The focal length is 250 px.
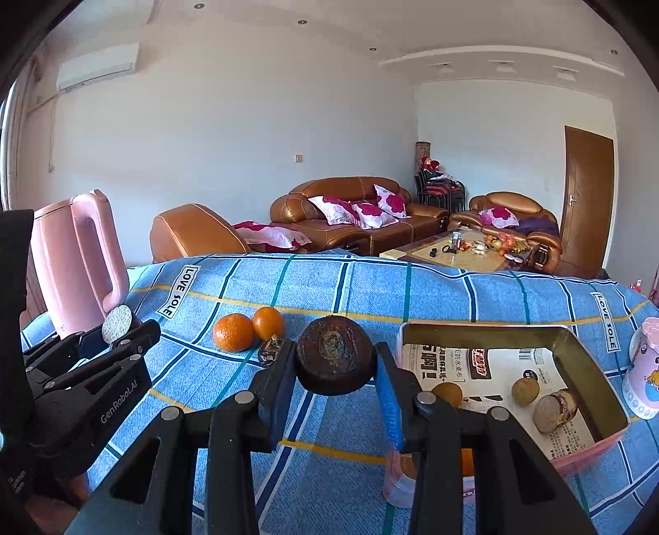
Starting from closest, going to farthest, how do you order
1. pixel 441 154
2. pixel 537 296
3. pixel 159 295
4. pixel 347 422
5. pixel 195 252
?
1. pixel 347 422
2. pixel 537 296
3. pixel 159 295
4. pixel 195 252
5. pixel 441 154

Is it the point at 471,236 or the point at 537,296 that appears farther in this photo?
the point at 471,236

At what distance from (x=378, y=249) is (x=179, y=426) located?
7.228 feet

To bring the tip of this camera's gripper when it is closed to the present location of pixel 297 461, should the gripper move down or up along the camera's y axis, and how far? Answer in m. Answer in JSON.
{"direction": "down", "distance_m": 0.089}

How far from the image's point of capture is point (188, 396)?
0.195 m

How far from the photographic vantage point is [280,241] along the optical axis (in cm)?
138.1

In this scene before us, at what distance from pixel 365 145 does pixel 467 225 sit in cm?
171.5

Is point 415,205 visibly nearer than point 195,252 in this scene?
No

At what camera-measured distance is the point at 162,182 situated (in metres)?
1.660

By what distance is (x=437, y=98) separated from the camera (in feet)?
10.662

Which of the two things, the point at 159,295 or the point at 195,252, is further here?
the point at 195,252

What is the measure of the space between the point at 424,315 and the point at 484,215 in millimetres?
3243

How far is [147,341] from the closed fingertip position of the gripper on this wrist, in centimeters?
12.3

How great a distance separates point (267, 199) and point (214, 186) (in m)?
0.579

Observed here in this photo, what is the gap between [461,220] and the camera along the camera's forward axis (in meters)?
2.903

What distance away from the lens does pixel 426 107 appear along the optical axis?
3.462 metres

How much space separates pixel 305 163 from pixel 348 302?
2.664 meters

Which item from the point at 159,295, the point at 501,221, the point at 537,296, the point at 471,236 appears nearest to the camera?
the point at 537,296

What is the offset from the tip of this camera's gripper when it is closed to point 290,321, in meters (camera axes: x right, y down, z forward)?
(-0.050, 0.008, 0.162)

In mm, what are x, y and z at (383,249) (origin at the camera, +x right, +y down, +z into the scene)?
(465, -306, 2249)

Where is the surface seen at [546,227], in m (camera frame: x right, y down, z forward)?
(2.654, -0.691, 2.246)

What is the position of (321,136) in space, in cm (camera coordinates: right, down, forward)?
(-13.0, -170.4, 258.2)

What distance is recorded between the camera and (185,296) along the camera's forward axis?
0.322 metres

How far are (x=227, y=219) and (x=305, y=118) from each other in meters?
1.425

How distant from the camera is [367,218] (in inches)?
93.25

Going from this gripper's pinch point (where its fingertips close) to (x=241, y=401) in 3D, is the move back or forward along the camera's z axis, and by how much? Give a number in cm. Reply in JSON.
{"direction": "back", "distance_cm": 5.4}

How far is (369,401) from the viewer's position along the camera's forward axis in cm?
20.0
